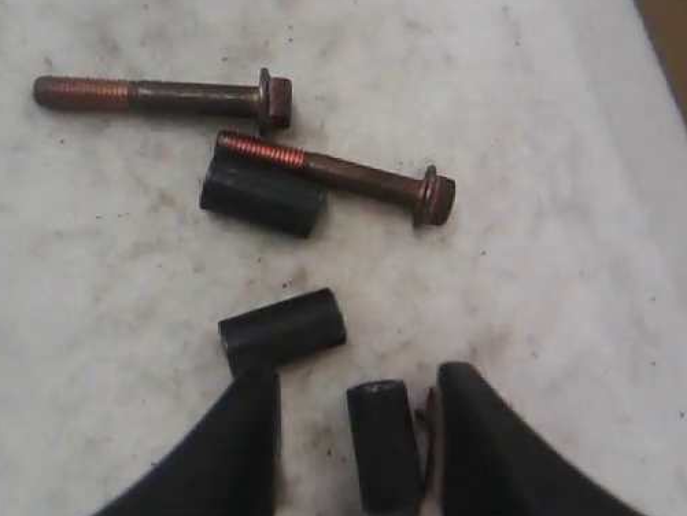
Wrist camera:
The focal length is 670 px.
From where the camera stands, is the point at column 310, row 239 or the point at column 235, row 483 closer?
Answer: the point at column 235, row 483
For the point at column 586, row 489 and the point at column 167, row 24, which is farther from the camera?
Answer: the point at column 167, row 24
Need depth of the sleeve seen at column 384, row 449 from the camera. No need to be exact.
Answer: 191 mm
